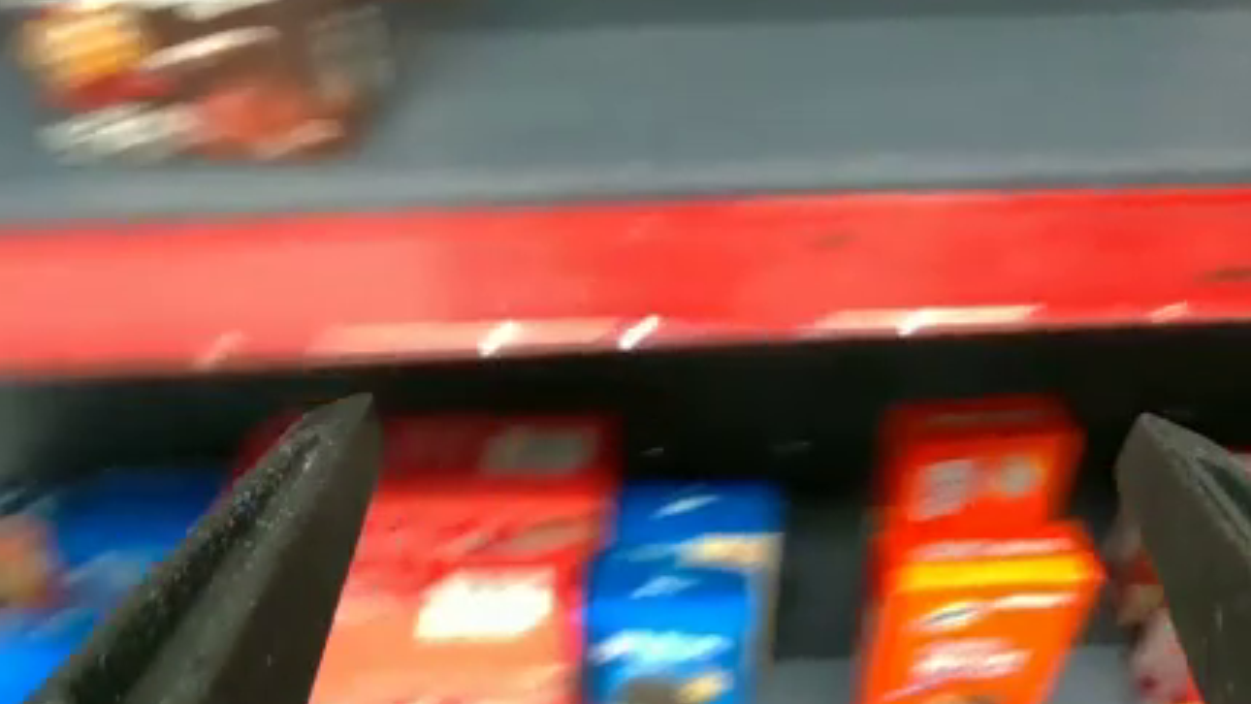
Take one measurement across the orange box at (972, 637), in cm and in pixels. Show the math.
Real size ≈ 10.6 cm
Endpoints: (874, 637), (1074, 637)
Size in pixels = 1074 − 874 = 200 px
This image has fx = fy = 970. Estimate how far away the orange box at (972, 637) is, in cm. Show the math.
Depth = focal length × real size / size in pixels = 970 × 10.6 / 200 = 51.4 cm
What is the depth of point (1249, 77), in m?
0.327
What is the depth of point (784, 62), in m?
0.345
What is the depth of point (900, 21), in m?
0.370
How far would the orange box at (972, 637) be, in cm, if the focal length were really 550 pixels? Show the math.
Depth = focal length × real size / size in pixels = 550 × 10.6 / 200 = 29.1 cm
